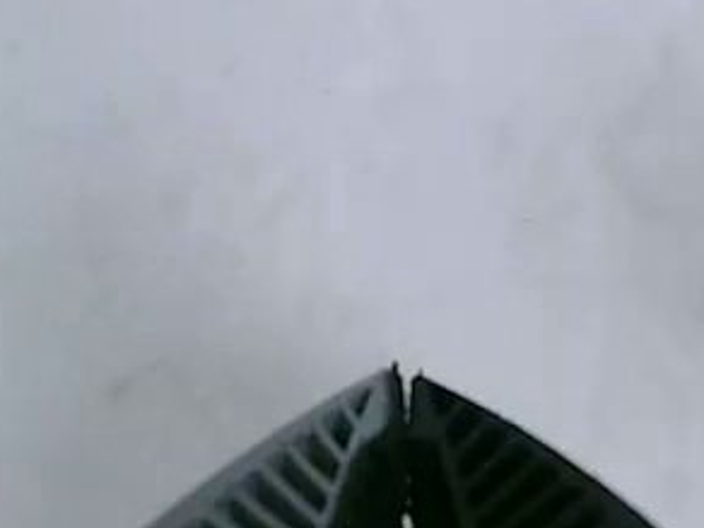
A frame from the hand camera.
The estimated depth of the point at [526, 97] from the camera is twenty-one centimetres.
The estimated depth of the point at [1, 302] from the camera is twenty-four centimetres.
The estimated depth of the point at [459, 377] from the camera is twenty centimetres.
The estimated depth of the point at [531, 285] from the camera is twenty centimetres.
